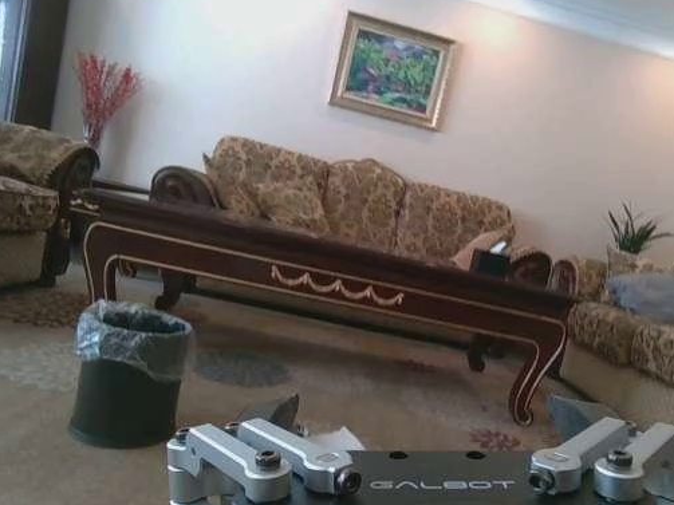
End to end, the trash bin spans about 34.5 centimetres.
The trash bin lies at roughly 109.0 centimetres from the camera.
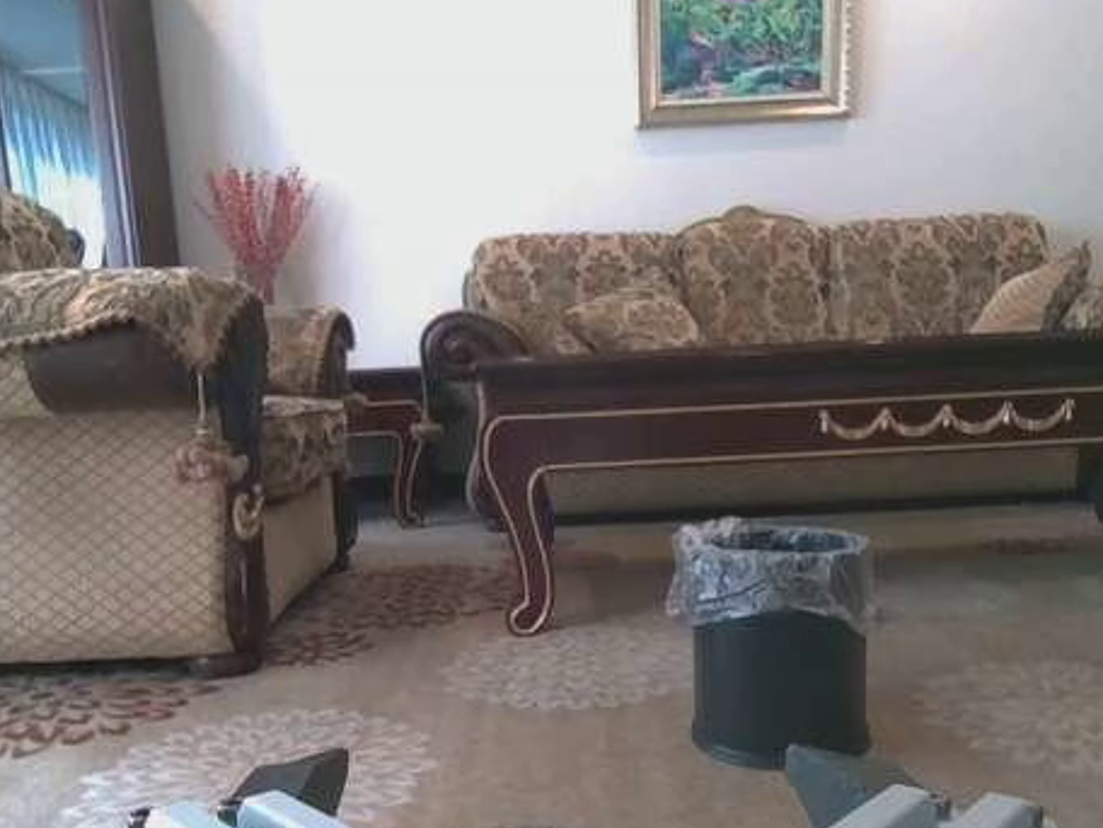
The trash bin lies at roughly 107.2 centimetres from the camera.
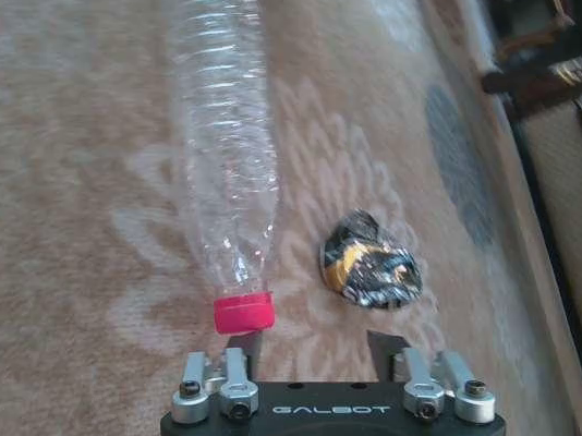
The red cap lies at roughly 21.4 centimetres from the camera.
